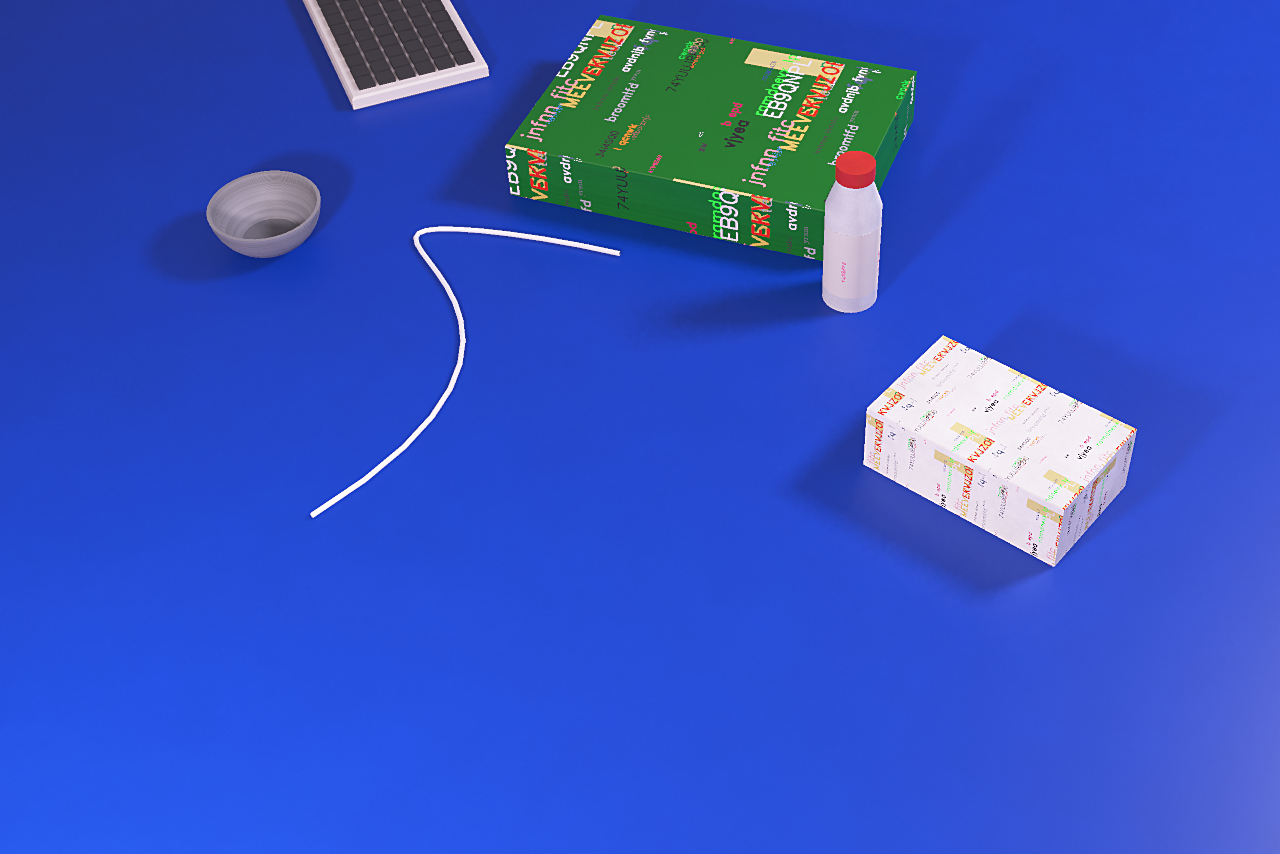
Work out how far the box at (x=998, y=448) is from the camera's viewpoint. 125 cm.
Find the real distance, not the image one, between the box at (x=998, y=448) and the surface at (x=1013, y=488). 3 cm.
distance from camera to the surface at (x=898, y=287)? 146 cm.
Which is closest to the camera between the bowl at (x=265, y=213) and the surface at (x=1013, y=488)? The surface at (x=1013, y=488).
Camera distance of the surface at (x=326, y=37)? 173 cm.
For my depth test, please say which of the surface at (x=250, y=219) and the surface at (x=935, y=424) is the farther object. The surface at (x=250, y=219).
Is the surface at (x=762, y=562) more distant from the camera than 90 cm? Yes.
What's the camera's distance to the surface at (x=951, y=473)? 127 cm.
